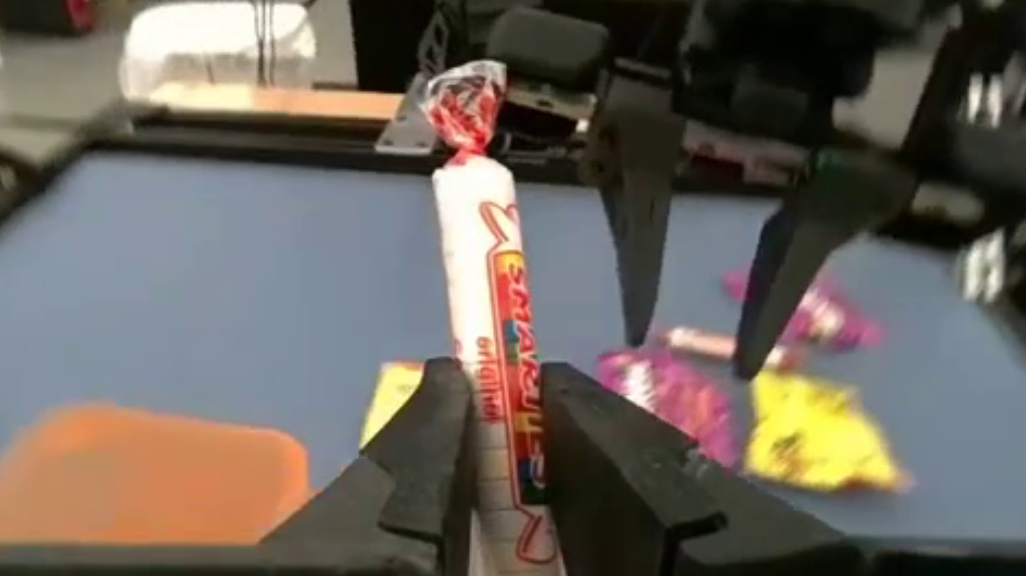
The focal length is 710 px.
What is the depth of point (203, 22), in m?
1.808
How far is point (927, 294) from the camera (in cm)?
47.4
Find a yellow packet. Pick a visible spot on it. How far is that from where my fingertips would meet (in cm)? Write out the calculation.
Where the fingertips would meet: at (498, 406), depth ≈ 11.0 cm
Yellow packet: at (816, 448), depth ≈ 35.0 cm
Forward = object depth − fingertip depth = 35.0 − 11.0 = 24.0 cm
Right of the fingertips ≈ 18.1 cm
Down from the fingertips ≈ 6.4 cm
Straight-line distance = √(forward² + right² + down²) = √(24.0² + 18.1² + 6.4²) = 30.7 cm
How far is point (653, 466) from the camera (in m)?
0.071
